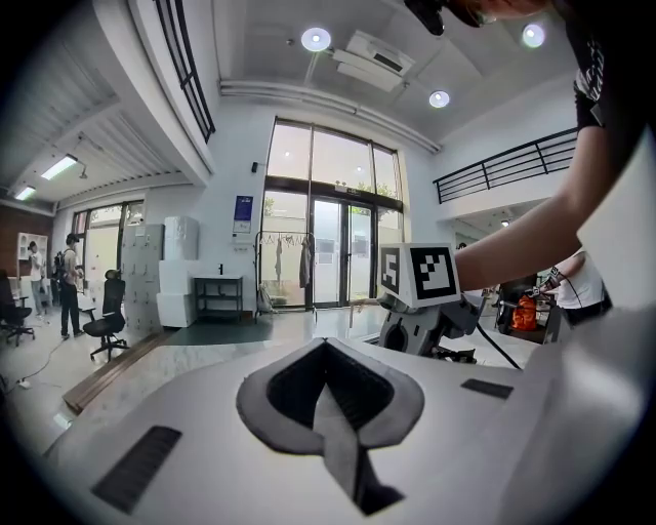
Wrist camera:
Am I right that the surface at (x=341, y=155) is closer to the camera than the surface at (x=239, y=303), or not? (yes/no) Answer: No.
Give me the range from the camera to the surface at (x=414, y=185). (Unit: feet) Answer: 11.3 ft.
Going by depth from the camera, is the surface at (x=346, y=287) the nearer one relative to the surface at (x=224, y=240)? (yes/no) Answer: No.
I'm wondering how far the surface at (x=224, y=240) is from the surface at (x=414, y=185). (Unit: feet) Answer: 14.7 ft.
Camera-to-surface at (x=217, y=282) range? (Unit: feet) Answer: 6.4 ft.
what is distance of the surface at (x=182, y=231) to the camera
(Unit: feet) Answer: 5.7 ft.
